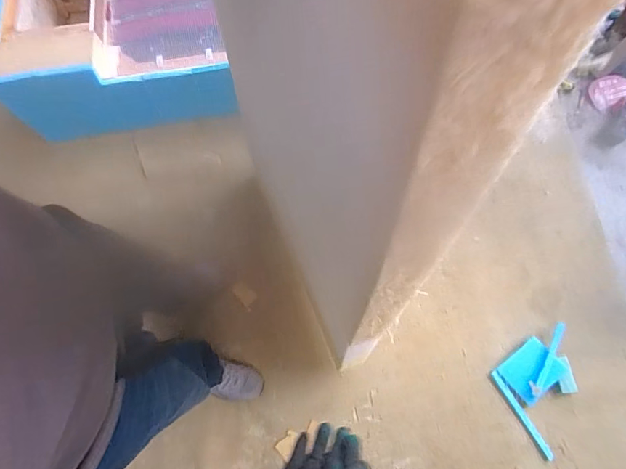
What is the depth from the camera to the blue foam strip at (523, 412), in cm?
123.8
